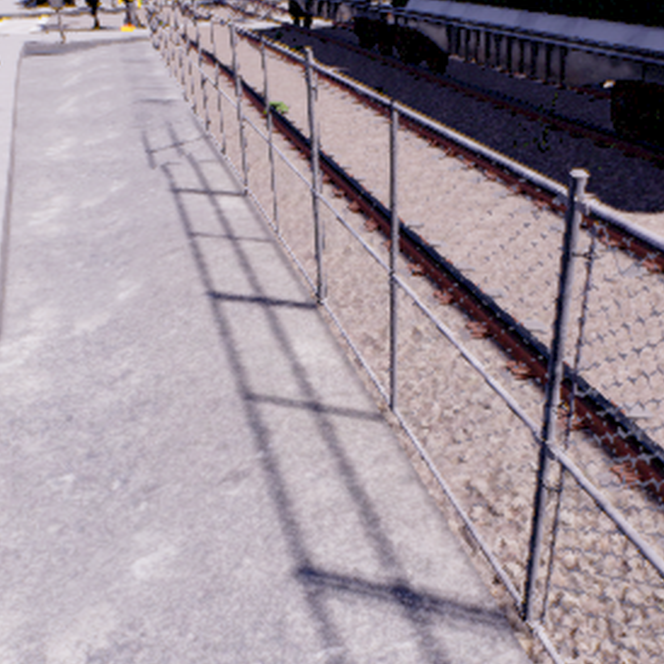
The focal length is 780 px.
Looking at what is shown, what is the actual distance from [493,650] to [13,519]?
10.9 ft

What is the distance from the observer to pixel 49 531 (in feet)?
16.5

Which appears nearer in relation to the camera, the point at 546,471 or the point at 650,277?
the point at 546,471

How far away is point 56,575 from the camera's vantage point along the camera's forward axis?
460cm

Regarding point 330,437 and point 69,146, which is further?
point 69,146

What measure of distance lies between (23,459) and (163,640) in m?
2.63

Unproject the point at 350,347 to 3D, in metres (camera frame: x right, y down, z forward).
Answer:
(0.15, 0.16, 6.45)

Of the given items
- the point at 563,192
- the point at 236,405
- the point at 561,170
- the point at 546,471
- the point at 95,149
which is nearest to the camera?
the point at 563,192

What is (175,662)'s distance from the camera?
3.61 metres

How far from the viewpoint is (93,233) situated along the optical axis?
10.8 metres

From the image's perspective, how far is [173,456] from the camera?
5462 millimetres

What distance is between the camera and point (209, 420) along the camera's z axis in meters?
5.71

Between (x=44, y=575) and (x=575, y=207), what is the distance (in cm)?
376

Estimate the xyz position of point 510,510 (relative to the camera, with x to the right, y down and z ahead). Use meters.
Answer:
(1.02, 1.04, 4.38)

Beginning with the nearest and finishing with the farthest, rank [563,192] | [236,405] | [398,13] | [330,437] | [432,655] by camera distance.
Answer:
[563,192]
[432,655]
[330,437]
[236,405]
[398,13]

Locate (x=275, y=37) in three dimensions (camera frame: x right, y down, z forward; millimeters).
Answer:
(-2081, -10594, 29504)

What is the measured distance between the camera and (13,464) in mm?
5770

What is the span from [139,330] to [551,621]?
203 inches

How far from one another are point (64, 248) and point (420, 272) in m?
5.17

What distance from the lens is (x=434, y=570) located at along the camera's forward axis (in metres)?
4.09

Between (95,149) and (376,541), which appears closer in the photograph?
(376,541)

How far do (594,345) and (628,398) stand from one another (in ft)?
2.75

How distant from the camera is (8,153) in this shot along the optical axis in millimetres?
13366
